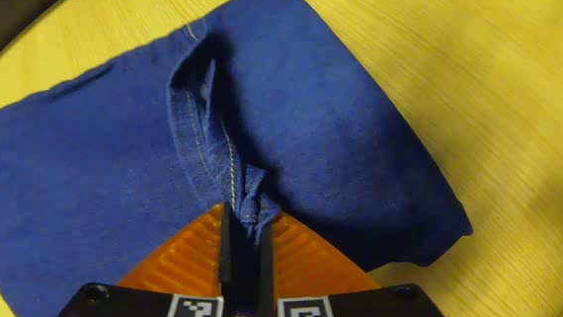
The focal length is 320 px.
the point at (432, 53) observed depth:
0.181 meters
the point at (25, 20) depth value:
0.286 meters
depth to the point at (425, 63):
0.181 meters
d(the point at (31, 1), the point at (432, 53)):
0.462 meters
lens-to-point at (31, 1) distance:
0.267 meters
